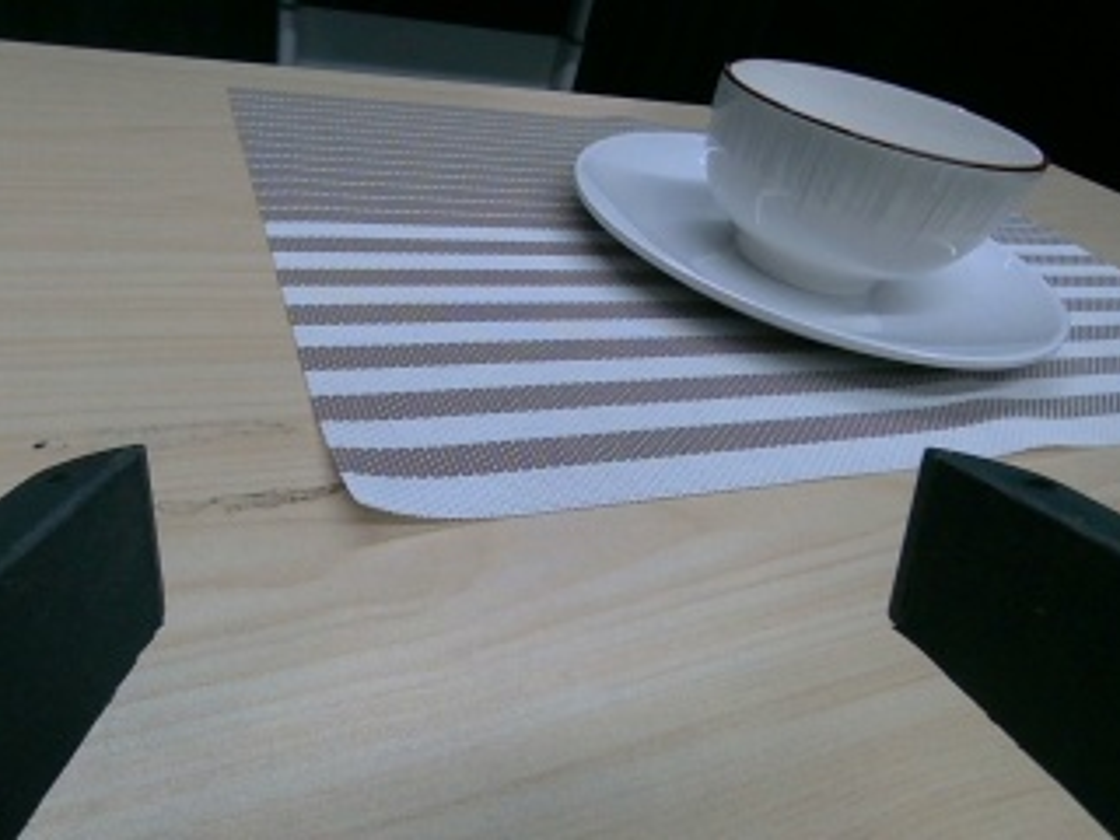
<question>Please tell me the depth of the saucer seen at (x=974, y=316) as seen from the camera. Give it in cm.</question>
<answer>29.7 centimetres</answer>
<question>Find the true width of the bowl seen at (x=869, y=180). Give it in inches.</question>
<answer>3.9 inches</answer>
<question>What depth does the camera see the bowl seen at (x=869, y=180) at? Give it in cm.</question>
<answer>24.3 centimetres</answer>
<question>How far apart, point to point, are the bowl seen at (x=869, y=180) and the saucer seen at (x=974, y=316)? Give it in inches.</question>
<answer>3.8 inches</answer>
